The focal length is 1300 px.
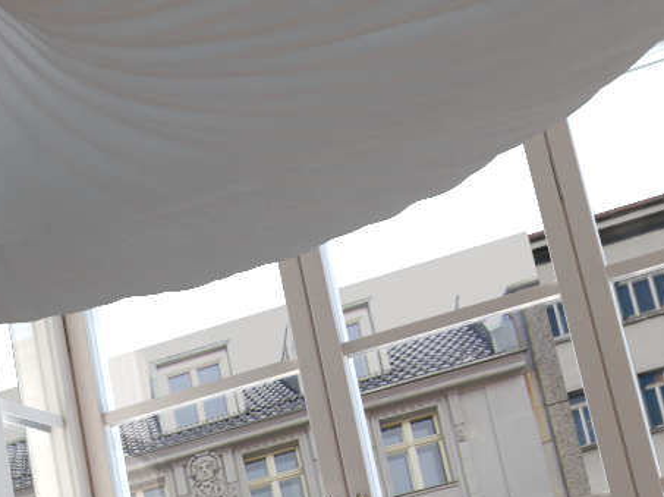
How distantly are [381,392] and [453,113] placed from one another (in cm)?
6158

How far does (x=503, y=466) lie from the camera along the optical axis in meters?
59.2

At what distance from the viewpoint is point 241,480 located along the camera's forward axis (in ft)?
209

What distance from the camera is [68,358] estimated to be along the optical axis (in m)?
3.52

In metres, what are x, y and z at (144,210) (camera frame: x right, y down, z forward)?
(-0.16, -0.03, 1.13)

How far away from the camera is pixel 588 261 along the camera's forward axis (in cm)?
313

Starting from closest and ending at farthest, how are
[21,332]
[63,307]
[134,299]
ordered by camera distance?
[63,307] → [134,299] → [21,332]

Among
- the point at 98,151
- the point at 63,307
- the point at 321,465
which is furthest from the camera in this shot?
the point at 321,465

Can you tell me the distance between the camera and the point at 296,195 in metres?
1.17

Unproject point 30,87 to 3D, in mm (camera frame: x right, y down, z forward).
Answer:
(-223, -117, 998)

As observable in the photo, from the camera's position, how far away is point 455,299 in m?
61.6

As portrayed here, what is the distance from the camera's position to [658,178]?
28094 mm

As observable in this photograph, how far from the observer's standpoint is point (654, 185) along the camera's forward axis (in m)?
28.1

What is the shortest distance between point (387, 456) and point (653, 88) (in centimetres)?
3620

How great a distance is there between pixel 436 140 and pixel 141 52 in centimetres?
31

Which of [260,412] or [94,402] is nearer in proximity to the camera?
[94,402]

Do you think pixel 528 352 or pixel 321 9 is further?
pixel 528 352

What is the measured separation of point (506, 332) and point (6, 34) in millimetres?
60076

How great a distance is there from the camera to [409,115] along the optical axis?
1062 millimetres

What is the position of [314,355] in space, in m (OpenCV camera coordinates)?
(-0.04, 0.27, 3.30)

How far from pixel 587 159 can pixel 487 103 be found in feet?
92.8

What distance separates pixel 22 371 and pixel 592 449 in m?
30.2

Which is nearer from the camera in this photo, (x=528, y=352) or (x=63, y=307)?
(x=63, y=307)
